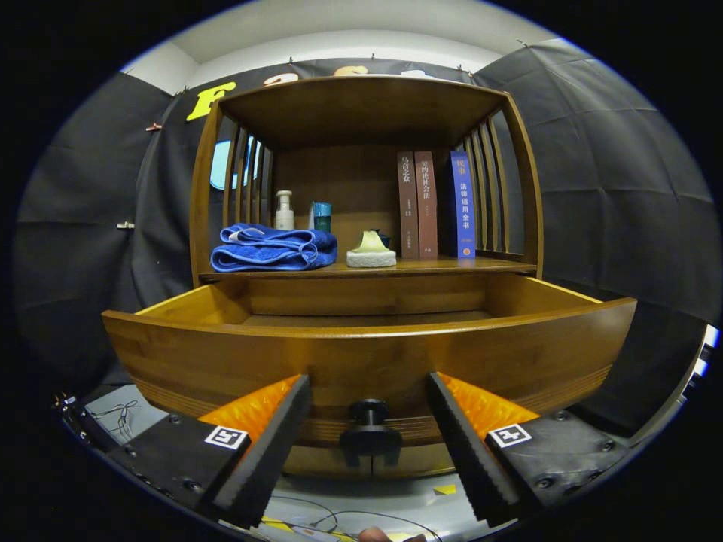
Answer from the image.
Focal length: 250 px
depth of the teal container at (x=322, y=217)
Answer:
20.6 inches
How much depth separates the folded blue towel at (x=274, y=248) from the white pump bottle at (x=285, y=211)?
Answer:
7.6 inches
Tell me the distance between the countertop at (x=486, y=265) and the pale sponge-like block at (x=372, y=253).
Answer:
6.8 inches
Depth of point (x=174, y=291) from the viewer?
Answer:
38.3 inches
So how far away from us is the pale sponge-like block at (x=372, y=253) in this picture?
Answer:
14.0 inches
Depth-wise, which is further back, point (x=205, y=200) or point (x=509, y=408)?
Answer:
Point (x=205, y=200)
Could you estimate how far the countertop at (x=486, y=265) is from the camera?
Answer:
13.3 inches
